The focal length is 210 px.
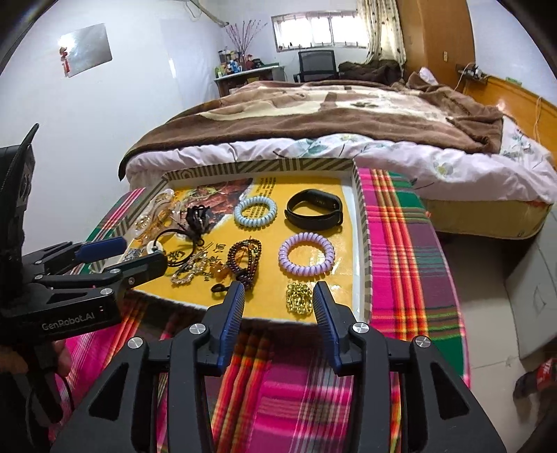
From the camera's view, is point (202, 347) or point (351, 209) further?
point (351, 209)

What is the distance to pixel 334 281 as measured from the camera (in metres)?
0.18

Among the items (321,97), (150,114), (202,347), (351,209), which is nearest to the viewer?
(202,347)

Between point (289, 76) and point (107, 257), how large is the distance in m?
2.80

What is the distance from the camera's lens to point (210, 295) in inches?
7.58

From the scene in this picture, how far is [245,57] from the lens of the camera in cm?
198.3

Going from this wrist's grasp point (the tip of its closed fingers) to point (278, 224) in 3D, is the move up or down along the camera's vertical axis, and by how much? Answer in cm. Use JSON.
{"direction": "up", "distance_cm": 4.8}

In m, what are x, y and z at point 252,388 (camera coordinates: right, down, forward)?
(-0.018, 0.115, 0.130)

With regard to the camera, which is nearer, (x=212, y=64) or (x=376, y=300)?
(x=376, y=300)

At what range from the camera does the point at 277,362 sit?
14.3cm

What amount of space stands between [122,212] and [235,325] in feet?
1.35

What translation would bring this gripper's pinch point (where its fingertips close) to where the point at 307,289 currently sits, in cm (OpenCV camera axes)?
(2.6, 1.2, 5.2)

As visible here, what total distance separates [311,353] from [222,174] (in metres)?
0.29

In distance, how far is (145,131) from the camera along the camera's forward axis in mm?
1325

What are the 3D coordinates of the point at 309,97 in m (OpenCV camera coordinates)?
(0.165, -0.696, 0.923)

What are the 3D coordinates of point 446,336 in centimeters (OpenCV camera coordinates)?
(14.3, 8.6, 12.1)

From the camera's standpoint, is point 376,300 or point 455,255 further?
point 455,255

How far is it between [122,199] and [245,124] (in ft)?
1.69

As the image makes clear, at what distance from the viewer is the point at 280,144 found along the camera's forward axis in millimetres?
551

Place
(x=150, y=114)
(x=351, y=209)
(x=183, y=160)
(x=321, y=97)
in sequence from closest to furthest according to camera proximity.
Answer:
(x=351, y=209) → (x=183, y=160) → (x=321, y=97) → (x=150, y=114)

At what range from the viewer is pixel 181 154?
63.3cm

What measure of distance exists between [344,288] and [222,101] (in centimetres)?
112.7

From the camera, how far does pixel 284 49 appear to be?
190.5 cm

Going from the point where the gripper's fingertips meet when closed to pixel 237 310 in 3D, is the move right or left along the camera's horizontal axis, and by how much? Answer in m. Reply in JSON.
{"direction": "left", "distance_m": 0.020}

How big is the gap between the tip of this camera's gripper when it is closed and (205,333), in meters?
0.06

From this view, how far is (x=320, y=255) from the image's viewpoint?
0.20 meters

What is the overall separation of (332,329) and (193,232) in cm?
21.1
